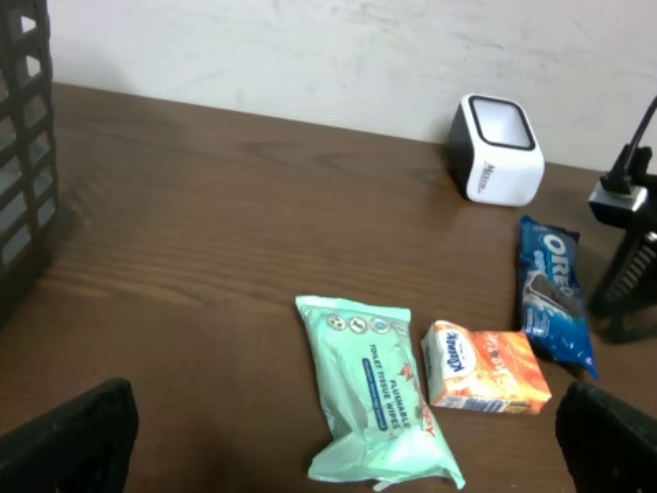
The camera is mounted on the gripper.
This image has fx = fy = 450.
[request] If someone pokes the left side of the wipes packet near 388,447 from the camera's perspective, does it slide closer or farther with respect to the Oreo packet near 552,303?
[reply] closer
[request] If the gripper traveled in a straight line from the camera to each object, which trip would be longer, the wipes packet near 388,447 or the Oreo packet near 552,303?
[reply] the Oreo packet
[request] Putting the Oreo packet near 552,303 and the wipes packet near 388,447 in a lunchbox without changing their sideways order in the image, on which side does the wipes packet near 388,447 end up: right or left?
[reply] left
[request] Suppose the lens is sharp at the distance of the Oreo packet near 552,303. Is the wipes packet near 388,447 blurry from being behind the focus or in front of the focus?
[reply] in front of the focus
